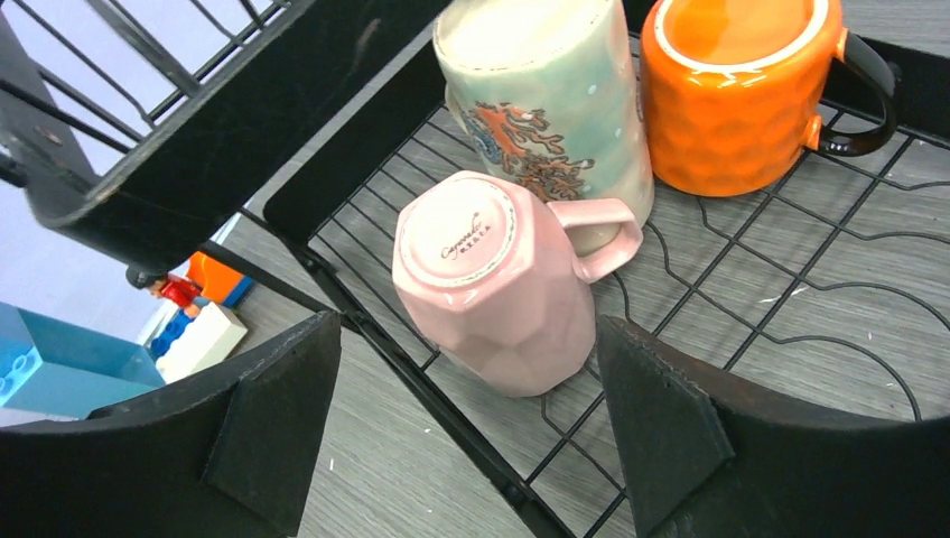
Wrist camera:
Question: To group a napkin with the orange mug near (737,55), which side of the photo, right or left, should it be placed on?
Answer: right

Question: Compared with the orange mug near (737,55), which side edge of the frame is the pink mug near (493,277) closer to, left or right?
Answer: left

